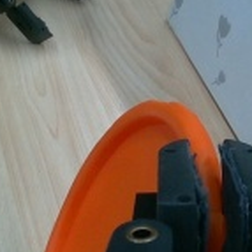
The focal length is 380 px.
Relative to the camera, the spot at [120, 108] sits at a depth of 13.9 inches.
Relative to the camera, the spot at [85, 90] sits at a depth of 14.2 inches.
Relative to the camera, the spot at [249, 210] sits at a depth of 3.0 inches.
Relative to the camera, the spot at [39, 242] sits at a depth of 10.5 inches.
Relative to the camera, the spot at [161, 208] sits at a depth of 3.1 inches.
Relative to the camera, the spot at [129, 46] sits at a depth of 16.1 inches.
